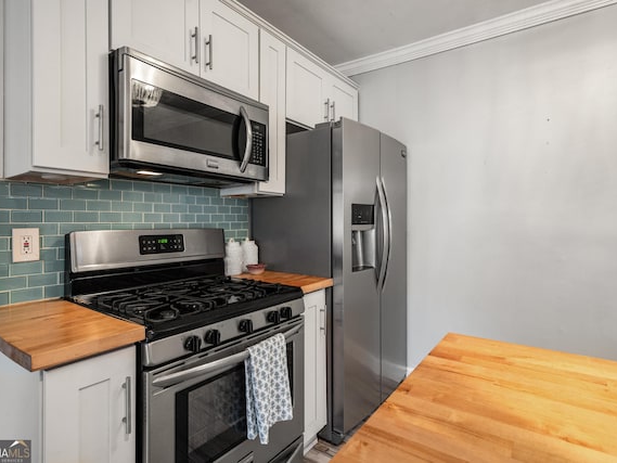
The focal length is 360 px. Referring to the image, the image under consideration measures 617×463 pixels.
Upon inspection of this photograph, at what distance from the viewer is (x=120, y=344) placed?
109 cm

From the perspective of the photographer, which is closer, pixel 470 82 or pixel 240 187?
pixel 240 187

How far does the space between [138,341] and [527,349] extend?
126 centimetres

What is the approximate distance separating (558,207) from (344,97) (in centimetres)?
169

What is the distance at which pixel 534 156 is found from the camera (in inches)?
92.7

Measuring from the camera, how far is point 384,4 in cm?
222

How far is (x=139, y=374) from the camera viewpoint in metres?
1.16

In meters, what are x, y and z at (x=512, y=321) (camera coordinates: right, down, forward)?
(1.38, 0.61, 2.45)

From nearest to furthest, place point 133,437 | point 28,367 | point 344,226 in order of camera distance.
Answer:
point 28,367
point 133,437
point 344,226

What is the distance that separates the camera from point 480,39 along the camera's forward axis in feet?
8.26

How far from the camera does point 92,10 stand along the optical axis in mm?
1332

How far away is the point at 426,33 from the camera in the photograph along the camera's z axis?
2.57 metres

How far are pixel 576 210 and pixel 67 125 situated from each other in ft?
8.86

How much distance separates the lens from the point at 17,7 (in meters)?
1.29

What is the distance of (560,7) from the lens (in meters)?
2.22

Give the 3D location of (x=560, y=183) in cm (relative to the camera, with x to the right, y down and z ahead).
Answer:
(159, -30, 227)

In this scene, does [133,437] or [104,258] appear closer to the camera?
[133,437]

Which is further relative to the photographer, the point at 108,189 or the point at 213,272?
the point at 213,272

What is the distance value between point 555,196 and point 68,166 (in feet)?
8.62

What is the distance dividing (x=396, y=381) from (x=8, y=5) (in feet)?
9.50

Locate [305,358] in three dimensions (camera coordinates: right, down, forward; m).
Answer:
(-0.02, 0.67, 1.89)

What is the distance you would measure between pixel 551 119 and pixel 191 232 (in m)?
2.34

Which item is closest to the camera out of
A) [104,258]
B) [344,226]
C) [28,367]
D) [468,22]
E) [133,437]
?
[28,367]
